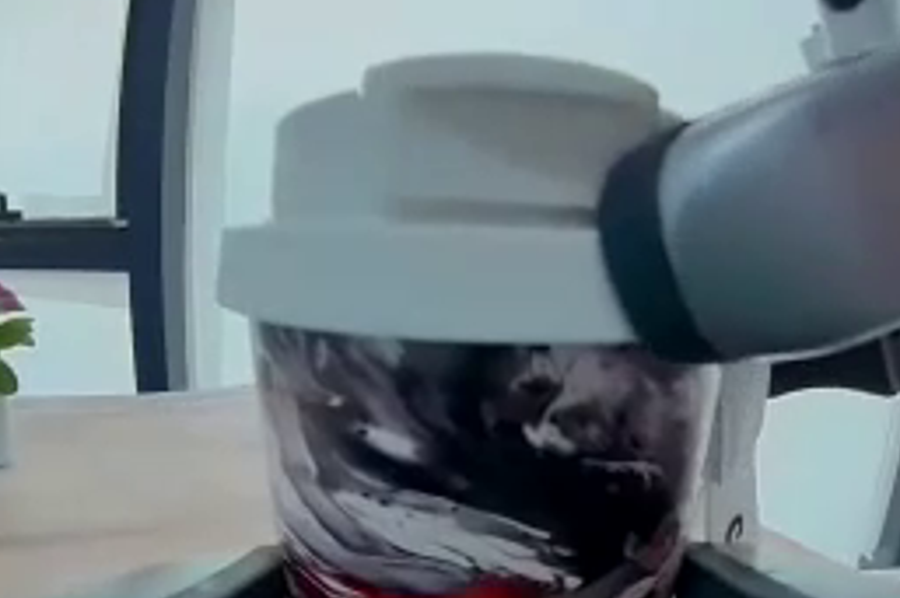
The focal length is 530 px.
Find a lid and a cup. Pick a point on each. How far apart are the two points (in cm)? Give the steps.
Lid: pixel (439, 194), depth ≈ 6.6 cm
Cup: pixel (485, 466), depth ≈ 7.0 cm
Offset across the image ≈ 3.7 cm
Depth offset = 7.0 - 6.6 = 0.4 cm
Straight-line distance = √(offset across the image² + depth offset²) = √(3.7² + 0.4²) = 3.7 cm
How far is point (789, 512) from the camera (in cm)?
108.0
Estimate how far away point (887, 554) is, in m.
1.082
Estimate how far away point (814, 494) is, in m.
1.076
